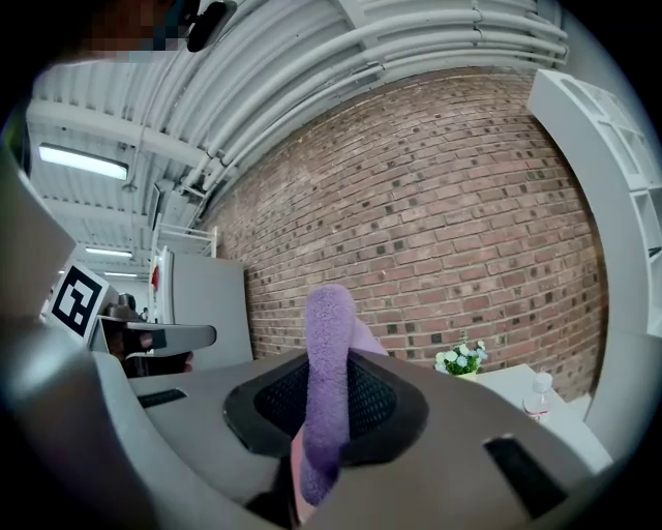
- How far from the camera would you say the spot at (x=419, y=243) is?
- That's 600 mm.
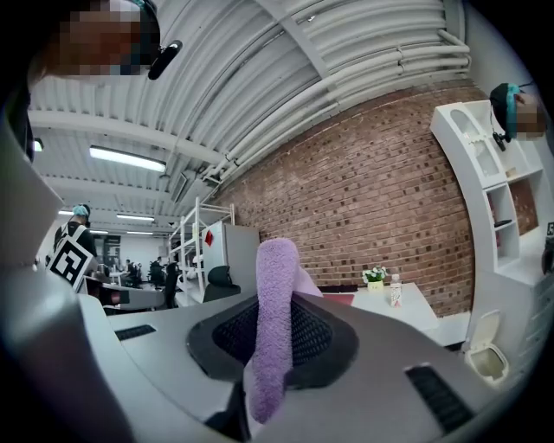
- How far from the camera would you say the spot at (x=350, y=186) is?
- That's 1086 mm.
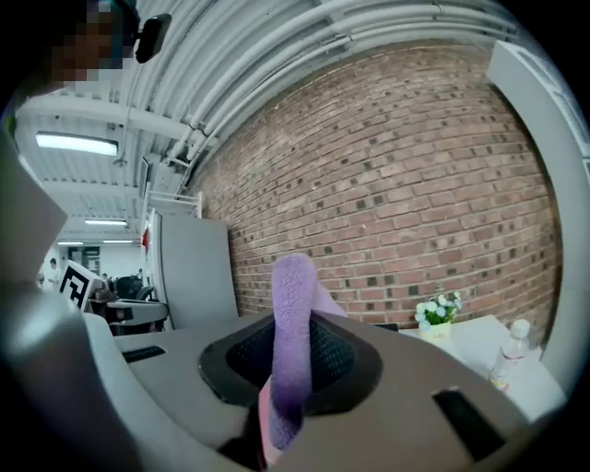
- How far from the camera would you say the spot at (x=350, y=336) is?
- That's 63 mm.
